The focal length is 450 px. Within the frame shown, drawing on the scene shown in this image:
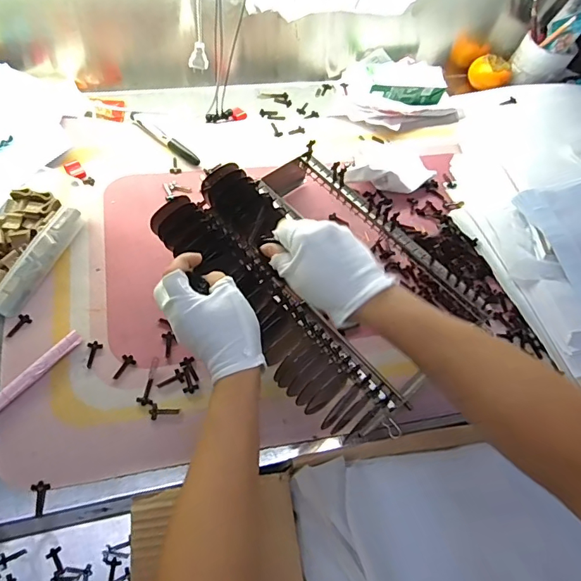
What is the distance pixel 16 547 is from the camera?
0.498 metres

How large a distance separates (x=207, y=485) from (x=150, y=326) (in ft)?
0.726

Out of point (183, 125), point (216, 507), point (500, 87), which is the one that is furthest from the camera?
point (500, 87)

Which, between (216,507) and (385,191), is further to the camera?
(385,191)

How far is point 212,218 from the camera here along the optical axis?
19.50 inches

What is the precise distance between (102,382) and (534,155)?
70.8 cm

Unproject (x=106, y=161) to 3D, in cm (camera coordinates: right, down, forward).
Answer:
(-26.3, -18.4, 61.3)

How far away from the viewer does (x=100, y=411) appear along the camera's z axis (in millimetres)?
452

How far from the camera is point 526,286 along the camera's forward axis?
2.026 ft

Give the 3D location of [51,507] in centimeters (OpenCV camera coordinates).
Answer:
(-22.6, 20.4, 40.9)

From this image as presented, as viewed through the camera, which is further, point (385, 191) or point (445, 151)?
point (445, 151)

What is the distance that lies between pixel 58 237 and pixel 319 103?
1.587 feet

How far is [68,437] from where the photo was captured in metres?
0.435

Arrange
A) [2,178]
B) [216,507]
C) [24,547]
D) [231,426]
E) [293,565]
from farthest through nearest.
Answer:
[2,178]
[24,547]
[293,565]
[231,426]
[216,507]

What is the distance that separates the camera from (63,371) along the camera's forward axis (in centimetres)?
45.9

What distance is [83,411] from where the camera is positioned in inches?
17.66

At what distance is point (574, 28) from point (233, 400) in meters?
0.818

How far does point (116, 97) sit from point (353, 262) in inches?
20.11

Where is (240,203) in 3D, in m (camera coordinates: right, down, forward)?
(-0.057, -0.096, 0.491)

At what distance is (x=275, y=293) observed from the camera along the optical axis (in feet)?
1.609

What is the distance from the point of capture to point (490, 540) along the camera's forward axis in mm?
508

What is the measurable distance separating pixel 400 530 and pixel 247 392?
23.8 cm

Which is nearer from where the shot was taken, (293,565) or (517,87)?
(293,565)
